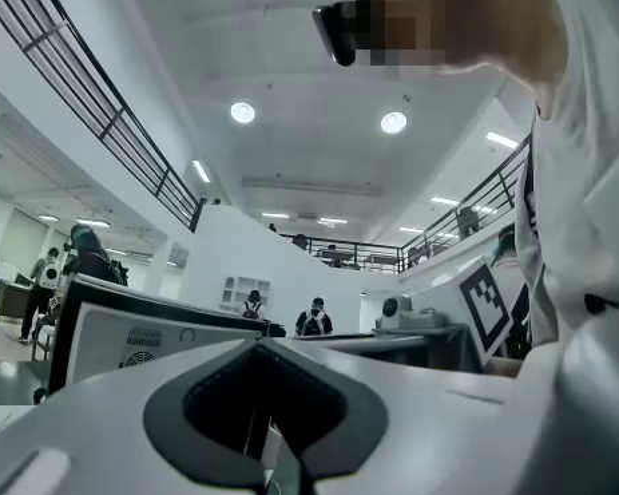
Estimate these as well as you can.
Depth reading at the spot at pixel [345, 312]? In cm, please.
~445 centimeters.
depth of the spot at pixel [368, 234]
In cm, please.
~957 centimeters.
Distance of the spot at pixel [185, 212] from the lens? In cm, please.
~440 centimeters.
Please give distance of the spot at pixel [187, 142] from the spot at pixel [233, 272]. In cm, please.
~350 centimeters.
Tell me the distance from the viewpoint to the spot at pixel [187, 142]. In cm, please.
~406 centimeters.
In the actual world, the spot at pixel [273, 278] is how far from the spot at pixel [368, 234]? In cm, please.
~638 centimeters.
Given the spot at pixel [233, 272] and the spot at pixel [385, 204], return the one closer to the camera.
The spot at pixel [233, 272].
